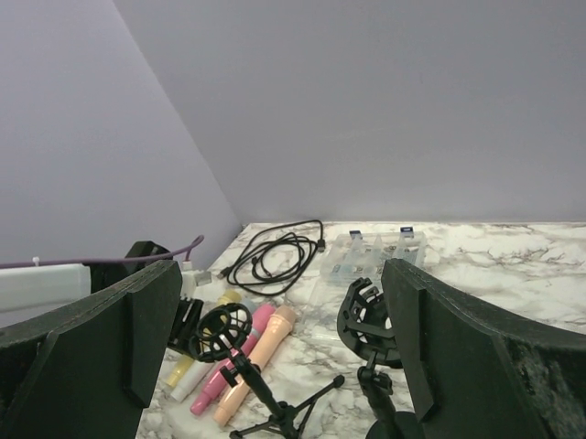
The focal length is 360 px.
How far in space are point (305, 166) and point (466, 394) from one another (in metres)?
0.847

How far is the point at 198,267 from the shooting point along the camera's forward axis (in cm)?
104.7

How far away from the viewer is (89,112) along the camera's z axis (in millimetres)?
813

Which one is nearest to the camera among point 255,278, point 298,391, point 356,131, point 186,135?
point 298,391

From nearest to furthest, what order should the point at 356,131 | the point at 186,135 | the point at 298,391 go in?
the point at 298,391, the point at 356,131, the point at 186,135

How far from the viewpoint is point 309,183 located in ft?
3.075

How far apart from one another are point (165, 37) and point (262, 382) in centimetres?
81.9

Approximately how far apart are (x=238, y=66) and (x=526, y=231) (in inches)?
27.49

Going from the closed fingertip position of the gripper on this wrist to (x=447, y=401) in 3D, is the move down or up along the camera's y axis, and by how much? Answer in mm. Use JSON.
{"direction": "down", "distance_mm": 26}

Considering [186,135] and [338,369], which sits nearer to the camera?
[338,369]

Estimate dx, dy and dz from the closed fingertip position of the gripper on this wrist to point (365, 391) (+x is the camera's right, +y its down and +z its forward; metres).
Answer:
(0.079, 0.158, 0.223)

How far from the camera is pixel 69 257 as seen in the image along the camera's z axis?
77.3 cm

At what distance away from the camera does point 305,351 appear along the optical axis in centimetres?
65.1

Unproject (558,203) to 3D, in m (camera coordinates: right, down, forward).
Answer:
(0.493, -0.034, 0.667)

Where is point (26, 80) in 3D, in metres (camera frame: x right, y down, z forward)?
(-0.544, -0.284, 0.717)

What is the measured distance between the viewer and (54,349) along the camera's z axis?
2.83 inches

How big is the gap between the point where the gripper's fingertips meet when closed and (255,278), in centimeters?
76.0

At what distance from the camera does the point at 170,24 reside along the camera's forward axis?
0.832 m

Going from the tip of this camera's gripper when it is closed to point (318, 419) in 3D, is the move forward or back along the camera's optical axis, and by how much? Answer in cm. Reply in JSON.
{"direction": "forward", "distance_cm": 38.9}

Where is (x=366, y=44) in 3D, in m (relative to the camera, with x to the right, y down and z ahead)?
(0.131, -0.325, 0.655)

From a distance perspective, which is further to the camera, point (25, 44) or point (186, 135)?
point (186, 135)

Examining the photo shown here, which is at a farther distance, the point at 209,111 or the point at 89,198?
the point at 209,111

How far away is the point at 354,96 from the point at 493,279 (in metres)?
0.435

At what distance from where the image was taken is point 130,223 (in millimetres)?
887

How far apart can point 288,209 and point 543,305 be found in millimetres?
656

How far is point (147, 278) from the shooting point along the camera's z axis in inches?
4.69

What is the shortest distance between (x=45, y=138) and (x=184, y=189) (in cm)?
35.5
